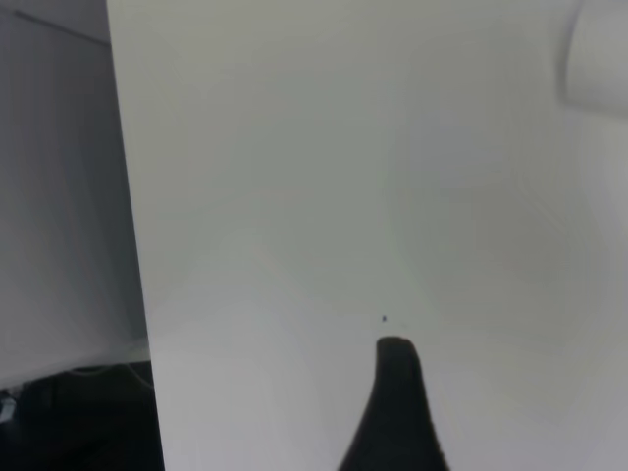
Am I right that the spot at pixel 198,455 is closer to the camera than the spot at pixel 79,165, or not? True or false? true
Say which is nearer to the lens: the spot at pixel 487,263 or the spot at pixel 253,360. the spot at pixel 487,263
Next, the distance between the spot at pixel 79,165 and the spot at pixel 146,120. 117 mm
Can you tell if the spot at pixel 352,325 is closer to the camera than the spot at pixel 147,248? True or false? true
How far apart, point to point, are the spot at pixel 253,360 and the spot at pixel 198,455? 102 mm
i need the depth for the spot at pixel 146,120 537 mm
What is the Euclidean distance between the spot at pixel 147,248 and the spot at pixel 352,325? 206 mm
